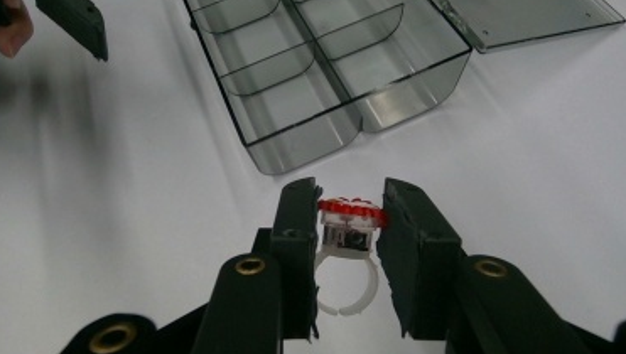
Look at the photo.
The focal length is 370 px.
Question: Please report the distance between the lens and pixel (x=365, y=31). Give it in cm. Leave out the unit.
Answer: 23.1

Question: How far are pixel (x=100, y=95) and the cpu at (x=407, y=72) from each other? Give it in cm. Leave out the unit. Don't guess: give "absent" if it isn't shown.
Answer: absent

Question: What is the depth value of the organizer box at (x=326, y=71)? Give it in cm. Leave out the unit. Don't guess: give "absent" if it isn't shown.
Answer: 23.7

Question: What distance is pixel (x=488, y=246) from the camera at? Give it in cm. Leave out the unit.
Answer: 18.7

